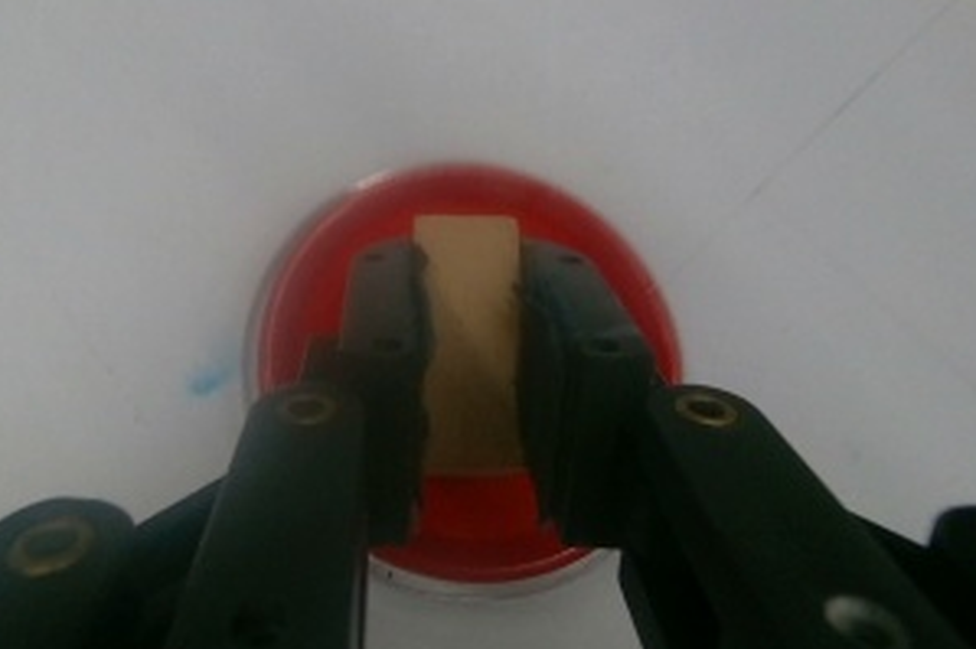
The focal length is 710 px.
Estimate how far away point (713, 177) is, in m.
0.17
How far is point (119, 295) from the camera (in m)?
0.14
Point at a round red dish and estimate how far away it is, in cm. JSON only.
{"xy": [328, 272], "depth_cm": 13.1}
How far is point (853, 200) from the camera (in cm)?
16.7
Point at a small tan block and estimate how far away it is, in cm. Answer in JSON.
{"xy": [468, 317], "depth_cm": 9.9}
